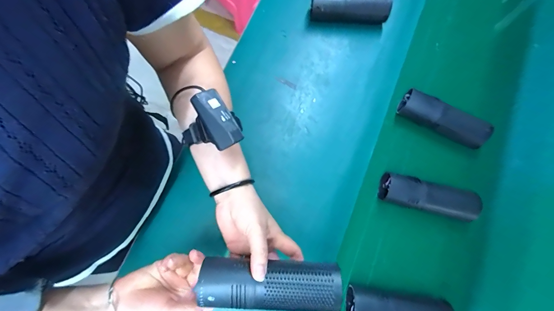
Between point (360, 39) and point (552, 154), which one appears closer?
point (360, 39)

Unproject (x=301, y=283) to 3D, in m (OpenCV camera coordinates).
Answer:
(0.028, 0.144, 0.295)

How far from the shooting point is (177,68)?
327 mm

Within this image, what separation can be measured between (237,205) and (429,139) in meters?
0.42

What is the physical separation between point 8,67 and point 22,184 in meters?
0.07

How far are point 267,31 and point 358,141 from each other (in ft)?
1.03

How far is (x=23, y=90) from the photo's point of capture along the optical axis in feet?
0.49

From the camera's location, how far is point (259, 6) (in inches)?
23.38

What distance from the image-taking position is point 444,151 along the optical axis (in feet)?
1.70

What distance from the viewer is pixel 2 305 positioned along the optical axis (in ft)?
0.79

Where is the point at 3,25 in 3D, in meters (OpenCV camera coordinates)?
(-0.141, -0.068, 0.136)

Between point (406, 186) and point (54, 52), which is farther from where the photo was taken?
point (406, 186)

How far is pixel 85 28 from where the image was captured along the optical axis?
0.536 feet

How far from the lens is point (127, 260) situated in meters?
0.43

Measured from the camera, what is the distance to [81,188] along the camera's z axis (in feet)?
0.67

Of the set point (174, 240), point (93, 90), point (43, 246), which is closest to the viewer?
point (93, 90)

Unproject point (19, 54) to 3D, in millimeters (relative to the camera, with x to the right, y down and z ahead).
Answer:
(-141, -55, 144)

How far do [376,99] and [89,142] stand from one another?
0.51 meters

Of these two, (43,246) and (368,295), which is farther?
(368,295)

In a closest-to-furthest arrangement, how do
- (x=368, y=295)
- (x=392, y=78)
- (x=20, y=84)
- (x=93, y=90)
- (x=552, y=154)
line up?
(x=20, y=84) → (x=93, y=90) → (x=368, y=295) → (x=392, y=78) → (x=552, y=154)

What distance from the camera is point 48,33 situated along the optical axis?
149 mm

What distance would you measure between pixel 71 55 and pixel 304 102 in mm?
422

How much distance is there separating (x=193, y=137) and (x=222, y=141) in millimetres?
54
